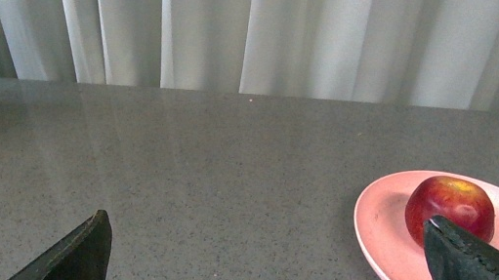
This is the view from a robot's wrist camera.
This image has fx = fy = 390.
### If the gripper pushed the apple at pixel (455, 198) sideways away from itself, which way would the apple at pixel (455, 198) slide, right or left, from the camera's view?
Right.

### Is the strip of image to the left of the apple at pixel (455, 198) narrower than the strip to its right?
No.

